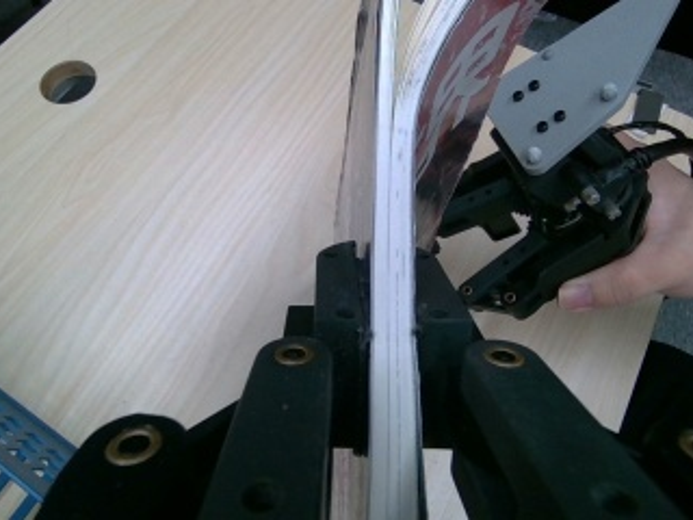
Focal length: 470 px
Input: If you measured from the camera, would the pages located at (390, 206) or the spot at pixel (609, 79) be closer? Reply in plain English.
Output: Measured from the camera, the closer of the pages located at (390, 206) and the spot at pixel (609, 79) is the pages located at (390, 206).
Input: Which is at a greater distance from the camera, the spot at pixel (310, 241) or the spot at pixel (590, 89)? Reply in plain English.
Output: Between the spot at pixel (310, 241) and the spot at pixel (590, 89), the object deeper in the scene is the spot at pixel (310, 241).
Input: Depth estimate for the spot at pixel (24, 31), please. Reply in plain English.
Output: From the lens, the spot at pixel (24, 31) is about 17.1 in away.
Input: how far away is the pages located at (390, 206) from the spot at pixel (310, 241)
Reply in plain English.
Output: The straight-line distance between the spot at pixel (310, 241) and the pages located at (390, 206) is 10.9 in.
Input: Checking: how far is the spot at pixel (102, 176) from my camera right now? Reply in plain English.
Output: The camera is separated from the spot at pixel (102, 176) by 14.8 in.
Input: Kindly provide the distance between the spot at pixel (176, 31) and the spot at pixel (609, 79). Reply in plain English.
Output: In the real scene, the spot at pixel (176, 31) and the spot at pixel (609, 79) are separated by 15.4 in, point to point.
